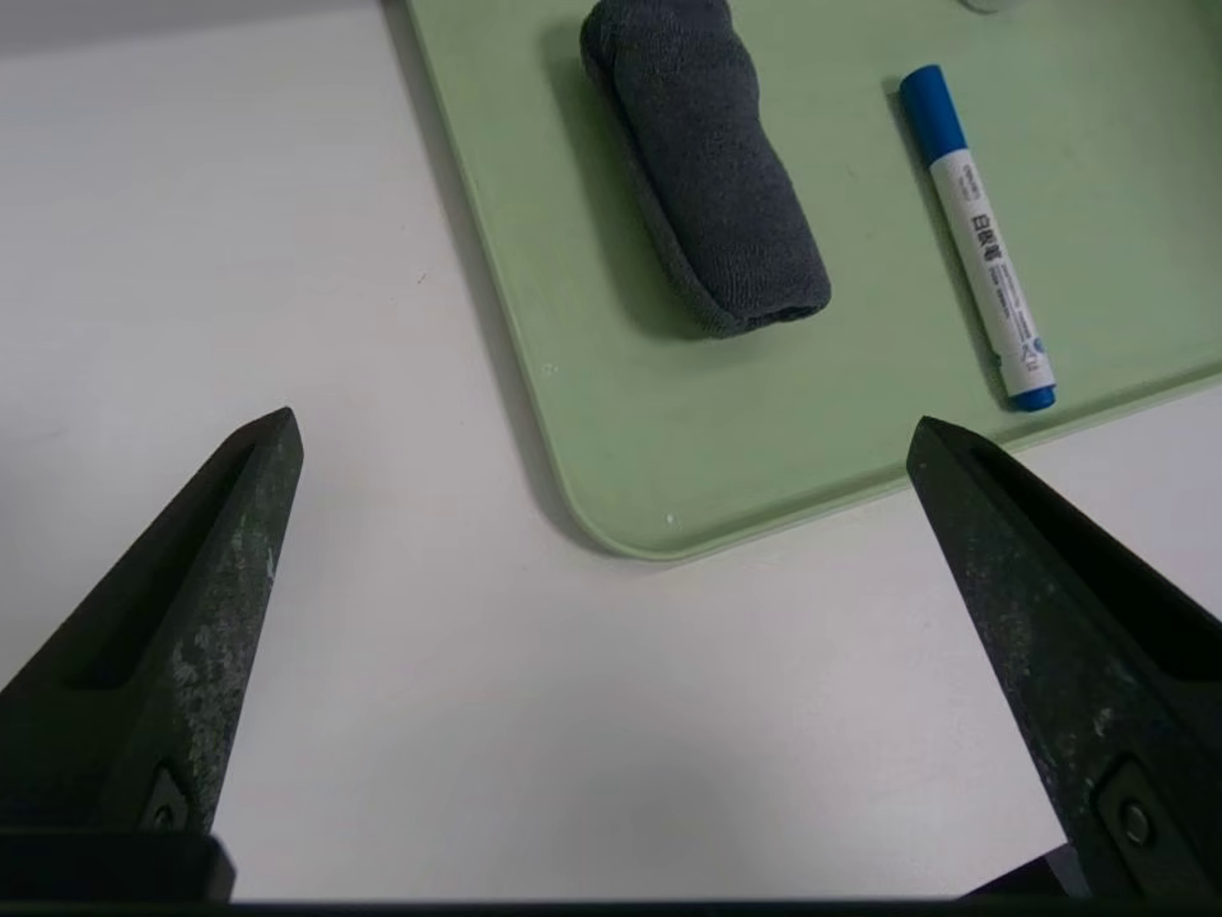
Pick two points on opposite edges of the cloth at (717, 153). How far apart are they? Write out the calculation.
Physical size ≈ 4.6 cm
Opposite edges: (634, 185), (765, 135)
Apparent size = √((765 - 634)² + (185 - 135)²) = 140 px
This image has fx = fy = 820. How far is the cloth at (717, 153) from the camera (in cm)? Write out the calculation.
Depth = focal length × physical size / apparent size = 820 × 4.6 / 140 = 26.9 cm
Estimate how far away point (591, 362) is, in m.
0.288
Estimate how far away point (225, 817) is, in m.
0.238
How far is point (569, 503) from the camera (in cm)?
27.1
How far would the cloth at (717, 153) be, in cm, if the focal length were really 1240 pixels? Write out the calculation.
Depth = focal length × physical size / apparent size = 1240 × 4.6 / 140 = 40.7 cm
